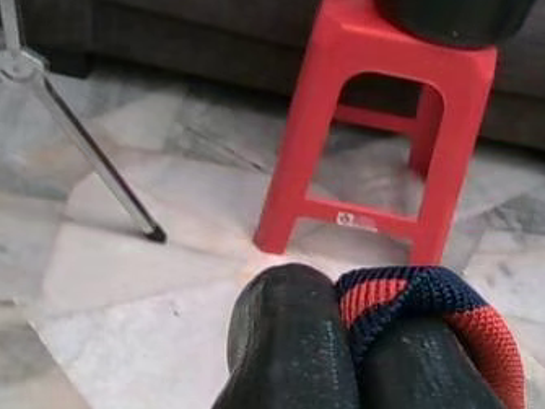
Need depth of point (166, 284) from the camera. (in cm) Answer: 107.3 cm
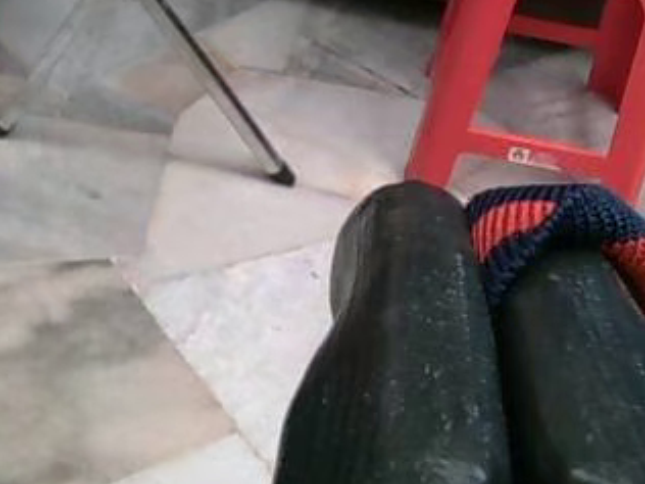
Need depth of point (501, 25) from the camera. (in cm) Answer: 98.1 cm
